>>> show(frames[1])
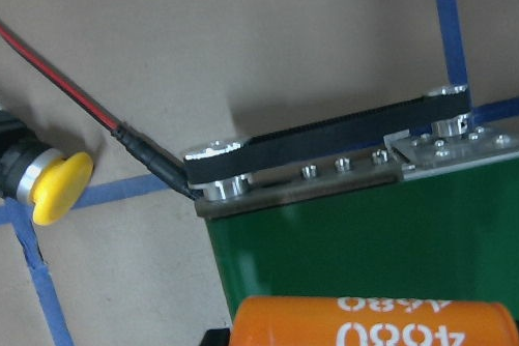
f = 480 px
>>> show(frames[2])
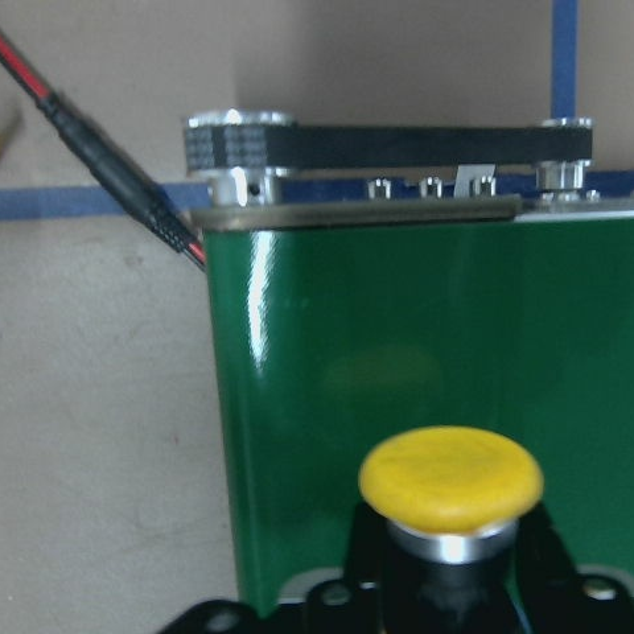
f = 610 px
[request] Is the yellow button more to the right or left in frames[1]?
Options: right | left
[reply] left
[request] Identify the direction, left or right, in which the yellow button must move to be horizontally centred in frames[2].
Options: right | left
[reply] left
